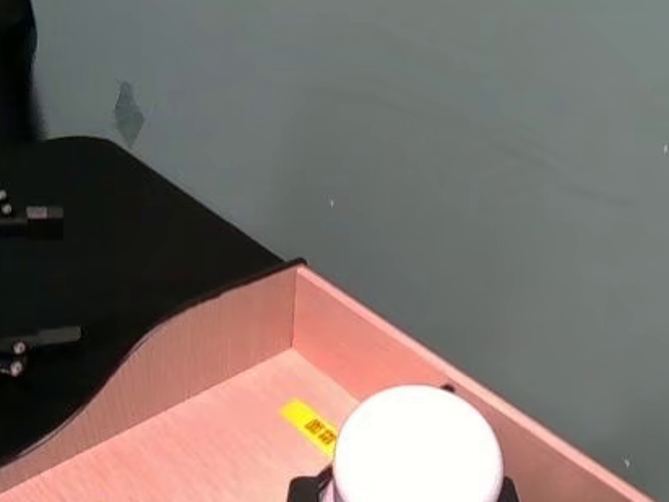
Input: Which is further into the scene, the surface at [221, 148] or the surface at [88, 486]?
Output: the surface at [221, 148]
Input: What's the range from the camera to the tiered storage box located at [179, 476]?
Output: about 27.7 centimetres
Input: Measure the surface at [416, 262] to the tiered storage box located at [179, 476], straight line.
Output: about 25.8 centimetres
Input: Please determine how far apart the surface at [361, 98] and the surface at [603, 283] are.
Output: about 21.6 centimetres
